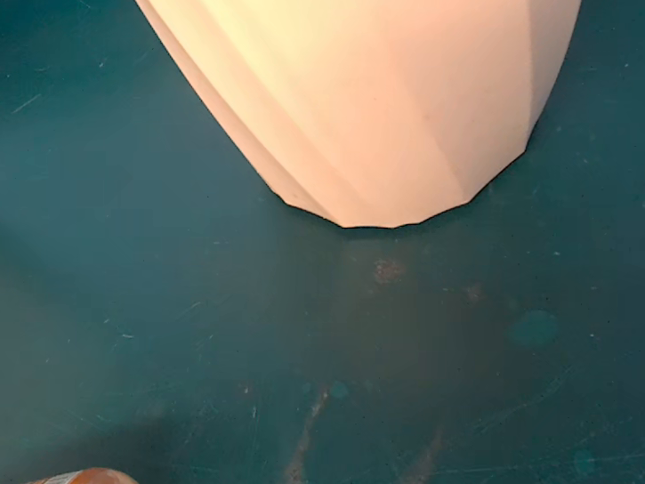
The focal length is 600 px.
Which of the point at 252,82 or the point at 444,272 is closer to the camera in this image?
the point at 252,82

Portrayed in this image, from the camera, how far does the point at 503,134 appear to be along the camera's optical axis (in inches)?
10.52

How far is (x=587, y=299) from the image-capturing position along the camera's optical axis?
26.5cm

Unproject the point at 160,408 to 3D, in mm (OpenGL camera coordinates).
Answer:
(-79, -76, -277)

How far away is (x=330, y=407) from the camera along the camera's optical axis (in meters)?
0.261

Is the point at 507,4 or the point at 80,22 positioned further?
the point at 80,22

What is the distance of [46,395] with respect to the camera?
0.294 metres

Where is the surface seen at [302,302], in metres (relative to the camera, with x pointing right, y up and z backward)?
(-0.011, -0.028, -0.291)

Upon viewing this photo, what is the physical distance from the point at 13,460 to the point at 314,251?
18.2cm

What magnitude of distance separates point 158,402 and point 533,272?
18.0 cm

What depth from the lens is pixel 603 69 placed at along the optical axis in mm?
324

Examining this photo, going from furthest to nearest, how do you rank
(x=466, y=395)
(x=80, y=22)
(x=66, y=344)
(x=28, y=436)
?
1. (x=80, y=22)
2. (x=66, y=344)
3. (x=28, y=436)
4. (x=466, y=395)

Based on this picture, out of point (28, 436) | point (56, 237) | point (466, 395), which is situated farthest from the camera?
point (56, 237)

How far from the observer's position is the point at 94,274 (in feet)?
1.074

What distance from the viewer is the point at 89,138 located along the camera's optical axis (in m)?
0.386

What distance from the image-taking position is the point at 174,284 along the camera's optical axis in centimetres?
31.3

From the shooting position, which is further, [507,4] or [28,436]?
[28,436]

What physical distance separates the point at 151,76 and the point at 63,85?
0.073m

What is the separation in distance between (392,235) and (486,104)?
0.080m

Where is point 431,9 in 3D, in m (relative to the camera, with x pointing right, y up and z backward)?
(0.030, 0.063, -0.190)

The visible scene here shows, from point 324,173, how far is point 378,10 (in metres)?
0.079

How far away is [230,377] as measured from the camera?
0.278 metres

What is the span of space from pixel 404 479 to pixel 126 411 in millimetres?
136
